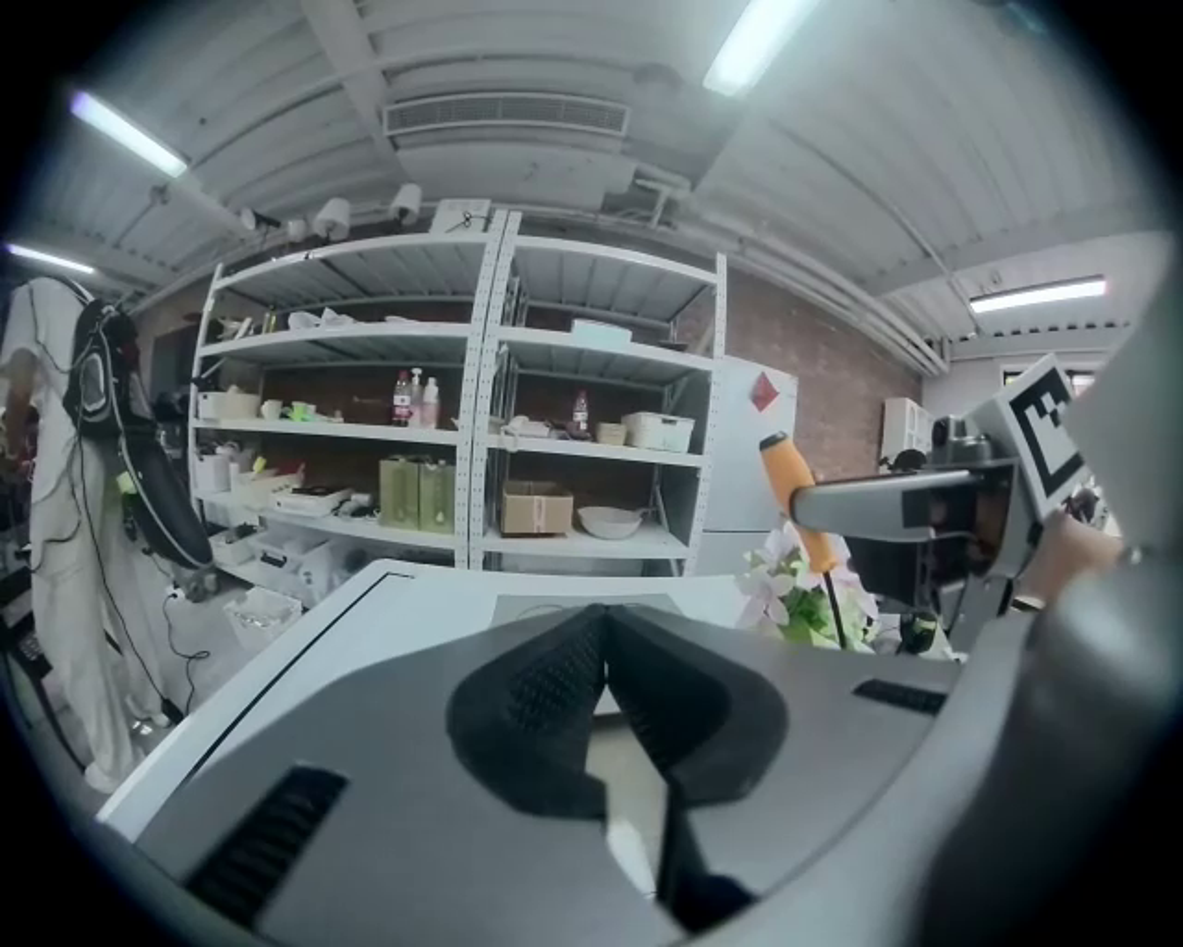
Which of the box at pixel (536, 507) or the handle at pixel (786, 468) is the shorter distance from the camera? the handle
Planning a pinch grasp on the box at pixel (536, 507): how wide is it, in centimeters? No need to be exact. 27 cm
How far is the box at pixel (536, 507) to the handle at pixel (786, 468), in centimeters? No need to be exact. 101 cm
